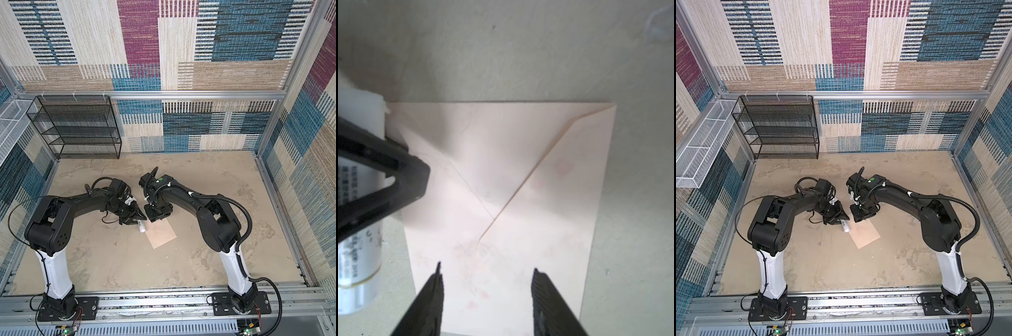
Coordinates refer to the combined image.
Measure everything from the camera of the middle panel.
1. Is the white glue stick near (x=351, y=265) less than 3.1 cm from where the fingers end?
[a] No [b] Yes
a
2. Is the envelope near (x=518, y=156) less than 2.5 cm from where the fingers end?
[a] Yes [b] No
b
